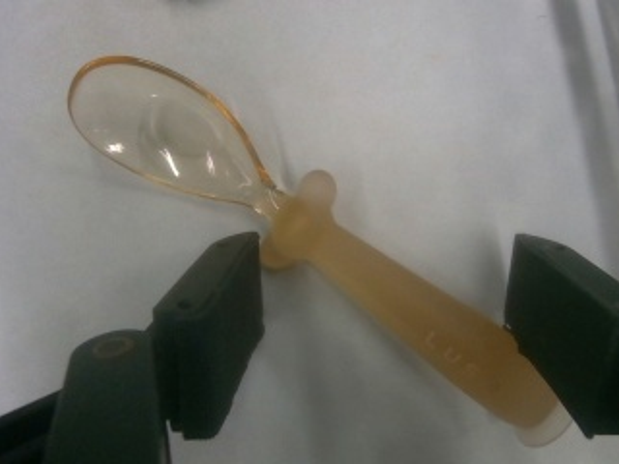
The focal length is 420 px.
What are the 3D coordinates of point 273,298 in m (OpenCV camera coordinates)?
(-0.009, 0.017, 0.107)

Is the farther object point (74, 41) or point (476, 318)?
point (74, 41)

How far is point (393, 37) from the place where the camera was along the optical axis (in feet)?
0.356

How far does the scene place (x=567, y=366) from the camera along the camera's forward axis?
6.8 cm

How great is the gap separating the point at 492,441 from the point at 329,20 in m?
0.117

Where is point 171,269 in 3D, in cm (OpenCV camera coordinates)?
(-3.4, 0.9, 10.8)

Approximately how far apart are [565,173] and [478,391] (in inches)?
2.42

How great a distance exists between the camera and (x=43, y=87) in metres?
0.110

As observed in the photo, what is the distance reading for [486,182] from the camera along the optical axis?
0.107m

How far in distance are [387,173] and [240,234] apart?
0.040 meters

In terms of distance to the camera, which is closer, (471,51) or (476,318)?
(476,318)

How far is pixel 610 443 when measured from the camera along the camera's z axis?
3.65 inches

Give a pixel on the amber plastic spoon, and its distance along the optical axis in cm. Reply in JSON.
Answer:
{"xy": [324, 256], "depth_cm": 9.9}

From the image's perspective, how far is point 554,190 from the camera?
0.348ft

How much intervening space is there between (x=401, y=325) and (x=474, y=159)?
1.87 inches

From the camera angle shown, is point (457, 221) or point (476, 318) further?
point (457, 221)

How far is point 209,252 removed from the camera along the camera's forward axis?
0.082 m

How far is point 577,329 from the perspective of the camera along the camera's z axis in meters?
0.066
